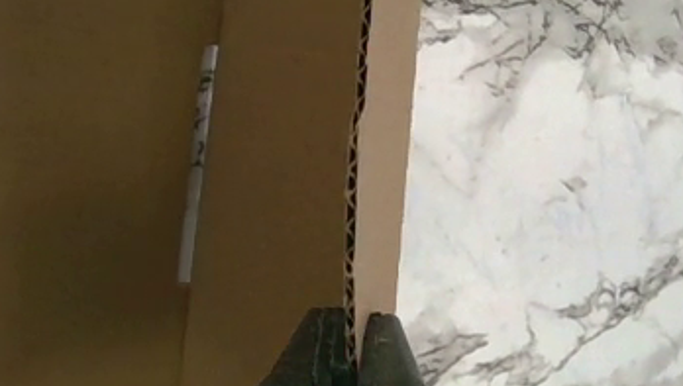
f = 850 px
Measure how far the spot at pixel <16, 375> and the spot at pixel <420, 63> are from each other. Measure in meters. 0.14 metres.
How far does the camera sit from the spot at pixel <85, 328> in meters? 0.20 metres.
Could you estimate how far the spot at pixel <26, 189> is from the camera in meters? 0.19 metres.
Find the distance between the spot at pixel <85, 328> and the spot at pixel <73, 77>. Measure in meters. 0.06 metres.
